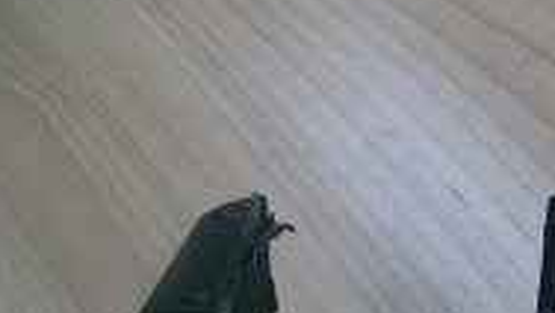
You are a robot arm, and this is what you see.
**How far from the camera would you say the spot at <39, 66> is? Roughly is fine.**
21 centimeters.

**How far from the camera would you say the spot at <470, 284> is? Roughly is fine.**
14 centimeters.

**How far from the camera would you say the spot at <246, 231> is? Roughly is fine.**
9 centimeters.

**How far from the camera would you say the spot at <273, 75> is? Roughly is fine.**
19 centimeters.

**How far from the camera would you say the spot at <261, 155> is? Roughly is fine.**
18 centimeters.

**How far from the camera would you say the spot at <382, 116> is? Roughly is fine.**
17 centimeters.

